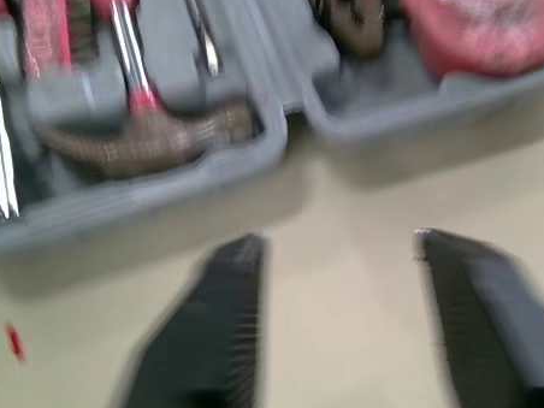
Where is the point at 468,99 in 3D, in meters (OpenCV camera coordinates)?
(0.071, -0.038, 0.165)

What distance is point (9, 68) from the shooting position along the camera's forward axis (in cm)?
18.6

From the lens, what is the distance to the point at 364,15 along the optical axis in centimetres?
18.3

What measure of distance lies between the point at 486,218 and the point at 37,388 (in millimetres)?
167

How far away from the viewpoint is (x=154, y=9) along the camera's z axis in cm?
19.1

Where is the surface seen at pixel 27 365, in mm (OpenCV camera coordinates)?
(-82, 54, 162)

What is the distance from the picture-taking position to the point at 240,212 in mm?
184

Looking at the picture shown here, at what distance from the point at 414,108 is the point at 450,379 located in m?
0.109

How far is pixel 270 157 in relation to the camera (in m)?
0.158

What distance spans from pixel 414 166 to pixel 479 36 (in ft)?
0.172

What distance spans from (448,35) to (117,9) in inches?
5.10

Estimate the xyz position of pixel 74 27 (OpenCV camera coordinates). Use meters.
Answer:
(-0.079, -0.071, 0.194)

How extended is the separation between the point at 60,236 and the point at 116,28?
0.288ft

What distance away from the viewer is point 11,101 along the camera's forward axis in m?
0.183

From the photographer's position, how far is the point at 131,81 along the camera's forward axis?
0.592 feet

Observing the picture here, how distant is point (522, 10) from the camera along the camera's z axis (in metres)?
0.168

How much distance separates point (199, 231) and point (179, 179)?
0.031 metres

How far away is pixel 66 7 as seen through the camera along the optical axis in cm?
19.6
